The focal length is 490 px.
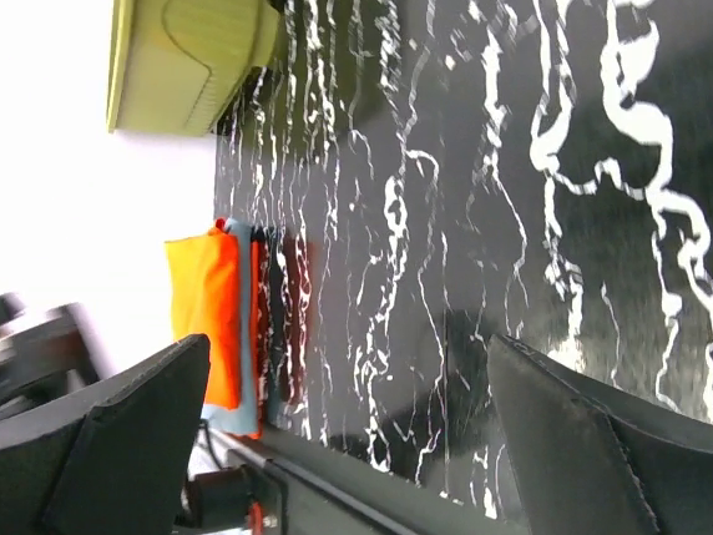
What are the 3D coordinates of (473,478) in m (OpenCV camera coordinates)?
(0.062, 0.113, 0.257)

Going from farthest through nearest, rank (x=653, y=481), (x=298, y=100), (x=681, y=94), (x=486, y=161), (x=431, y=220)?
(x=298, y=100) > (x=431, y=220) > (x=486, y=161) > (x=681, y=94) > (x=653, y=481)

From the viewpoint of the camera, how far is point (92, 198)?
2.545 feet

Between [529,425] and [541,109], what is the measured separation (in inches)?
6.74

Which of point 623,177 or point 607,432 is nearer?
point 607,432

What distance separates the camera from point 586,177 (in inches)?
8.32

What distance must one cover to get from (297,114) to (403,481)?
37.6cm

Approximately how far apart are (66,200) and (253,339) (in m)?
0.423

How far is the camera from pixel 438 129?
1.001 ft

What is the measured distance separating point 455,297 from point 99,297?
66.8cm

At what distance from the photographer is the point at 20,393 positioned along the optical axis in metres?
0.347

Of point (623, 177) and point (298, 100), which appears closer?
point (623, 177)

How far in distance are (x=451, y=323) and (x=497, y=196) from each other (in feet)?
0.250

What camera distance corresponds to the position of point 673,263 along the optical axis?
0.177m

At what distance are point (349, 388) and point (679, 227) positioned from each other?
0.262 metres

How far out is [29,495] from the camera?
2.60 inches

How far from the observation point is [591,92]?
0.212 m

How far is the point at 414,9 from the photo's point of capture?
33.7cm

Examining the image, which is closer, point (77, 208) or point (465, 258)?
point (465, 258)

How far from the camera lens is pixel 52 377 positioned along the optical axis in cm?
33.7

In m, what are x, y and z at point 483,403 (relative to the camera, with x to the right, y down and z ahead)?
(0.067, 0.072, 0.255)

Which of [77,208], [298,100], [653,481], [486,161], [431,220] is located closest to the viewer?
[653,481]

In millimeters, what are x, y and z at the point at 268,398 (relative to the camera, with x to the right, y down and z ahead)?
(-98, 146, 537)
